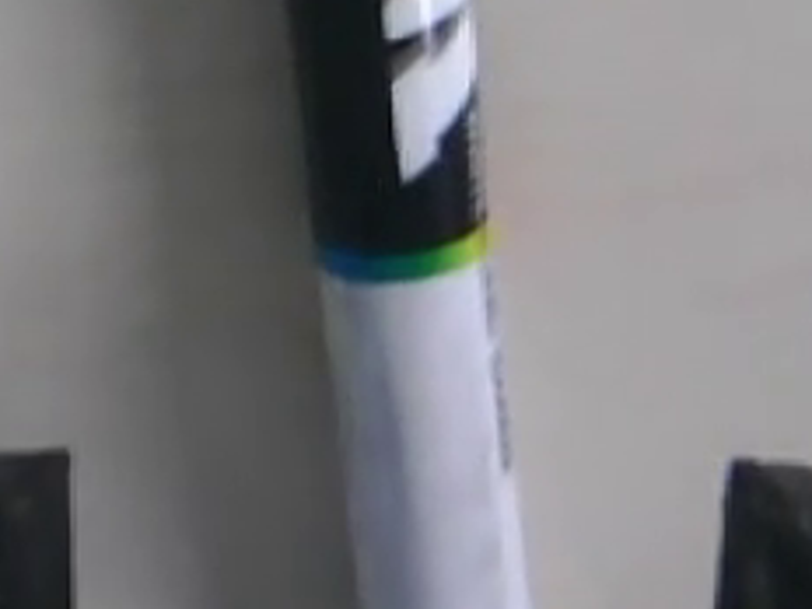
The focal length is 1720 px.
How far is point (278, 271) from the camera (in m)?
0.15
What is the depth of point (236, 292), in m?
0.15
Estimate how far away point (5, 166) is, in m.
0.15
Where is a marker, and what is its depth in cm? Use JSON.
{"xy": [432, 523], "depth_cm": 14.5}
